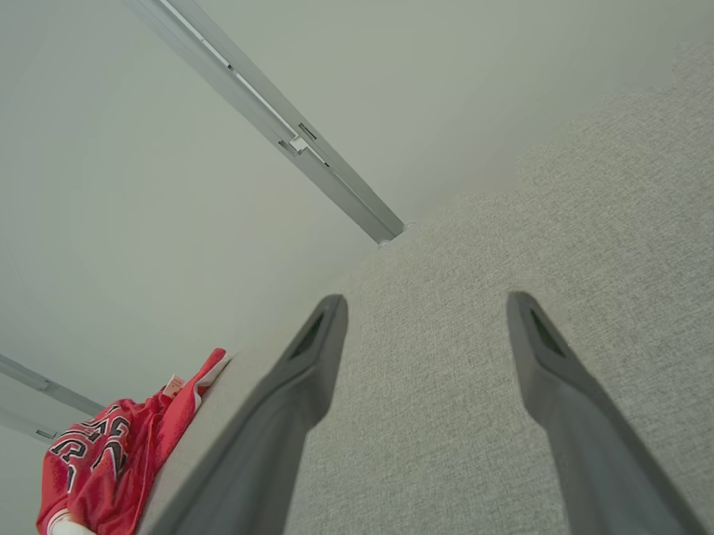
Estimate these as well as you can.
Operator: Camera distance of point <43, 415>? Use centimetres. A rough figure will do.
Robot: 116
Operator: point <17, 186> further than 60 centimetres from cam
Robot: yes
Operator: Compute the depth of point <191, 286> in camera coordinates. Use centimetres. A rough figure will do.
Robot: 95
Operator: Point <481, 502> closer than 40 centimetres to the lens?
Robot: yes
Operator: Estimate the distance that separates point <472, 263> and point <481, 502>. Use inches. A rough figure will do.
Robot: 7
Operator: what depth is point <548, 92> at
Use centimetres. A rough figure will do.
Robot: 61
